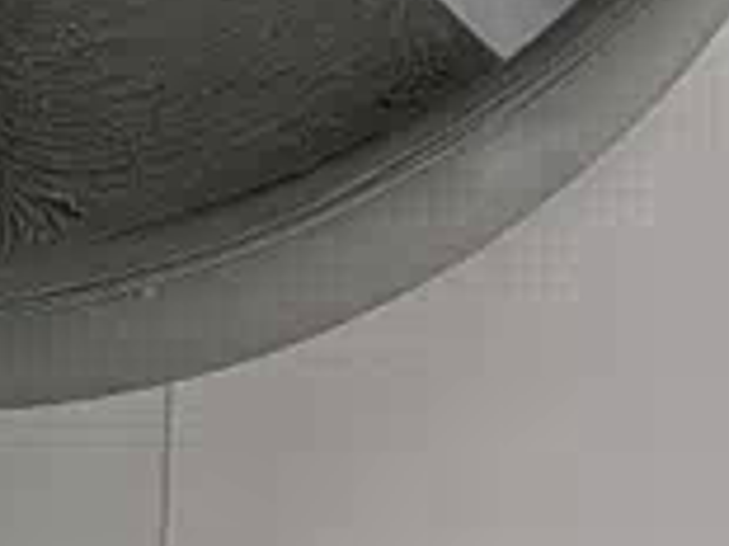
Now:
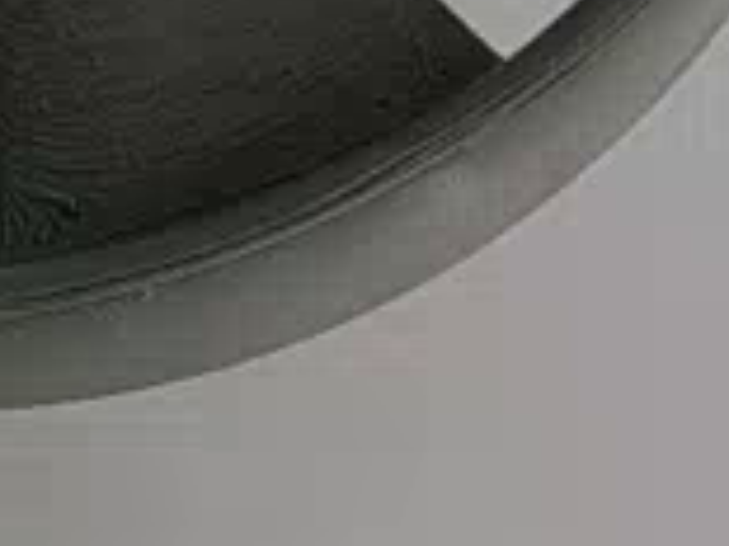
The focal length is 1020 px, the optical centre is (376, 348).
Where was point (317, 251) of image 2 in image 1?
moved
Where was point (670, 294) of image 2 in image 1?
out of view
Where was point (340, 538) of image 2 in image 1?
out of view
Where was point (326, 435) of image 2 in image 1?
out of view
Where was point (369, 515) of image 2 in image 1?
out of view
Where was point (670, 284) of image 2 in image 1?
out of view
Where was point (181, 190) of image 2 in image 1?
moved
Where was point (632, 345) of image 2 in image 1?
out of view
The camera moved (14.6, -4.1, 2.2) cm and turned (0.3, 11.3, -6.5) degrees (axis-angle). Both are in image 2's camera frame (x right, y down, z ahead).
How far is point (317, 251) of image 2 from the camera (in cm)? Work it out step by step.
In image 1: it moved, so can't triangulate
Depth ≈ 11.6 cm
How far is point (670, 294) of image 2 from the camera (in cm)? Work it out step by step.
In image 1: out of view, so can't triangulate
Depth ≈ 38.5 cm
